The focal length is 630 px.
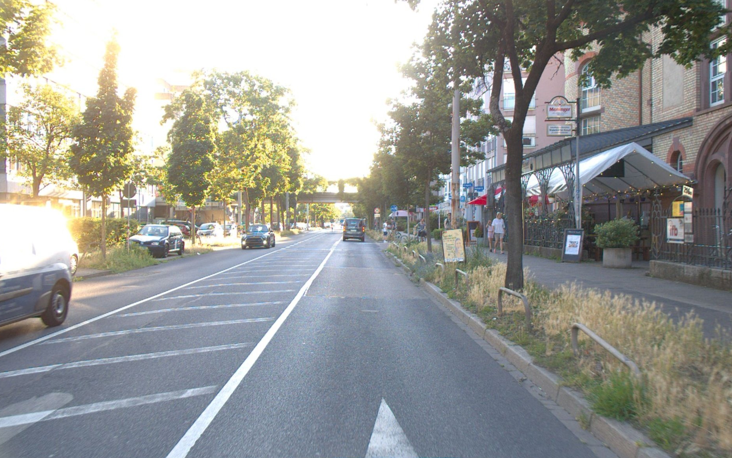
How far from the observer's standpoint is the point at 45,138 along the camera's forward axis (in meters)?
42.1

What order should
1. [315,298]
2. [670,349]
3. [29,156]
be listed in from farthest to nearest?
1. [29,156]
2. [315,298]
3. [670,349]

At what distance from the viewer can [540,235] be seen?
77.5 feet

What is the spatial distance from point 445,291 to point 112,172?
1548 cm

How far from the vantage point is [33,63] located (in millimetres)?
13921

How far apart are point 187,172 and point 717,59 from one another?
28.2 meters

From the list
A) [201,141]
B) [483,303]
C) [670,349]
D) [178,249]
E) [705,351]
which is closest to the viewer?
[670,349]

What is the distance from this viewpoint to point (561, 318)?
8.07 meters

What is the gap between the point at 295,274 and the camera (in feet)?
62.3

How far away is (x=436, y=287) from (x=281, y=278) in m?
4.69

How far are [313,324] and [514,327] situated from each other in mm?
3078

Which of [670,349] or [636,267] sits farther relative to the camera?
[636,267]

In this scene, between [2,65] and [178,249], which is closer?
[2,65]

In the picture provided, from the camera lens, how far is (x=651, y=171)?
838 inches

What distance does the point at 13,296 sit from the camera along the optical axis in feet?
27.2

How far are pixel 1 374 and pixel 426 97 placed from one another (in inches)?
800

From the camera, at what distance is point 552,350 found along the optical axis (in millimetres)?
6918

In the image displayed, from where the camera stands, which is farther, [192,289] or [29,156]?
[29,156]

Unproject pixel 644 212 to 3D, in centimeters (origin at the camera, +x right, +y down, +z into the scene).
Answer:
(1149, -65, 2599)

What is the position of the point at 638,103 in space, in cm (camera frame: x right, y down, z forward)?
(1218, -534, 2818)

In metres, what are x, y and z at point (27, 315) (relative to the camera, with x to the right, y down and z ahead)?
(-4.66, 1.13, 8.79)

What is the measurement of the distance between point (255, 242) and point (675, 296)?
99.4ft

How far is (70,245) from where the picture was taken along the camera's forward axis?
401 inches
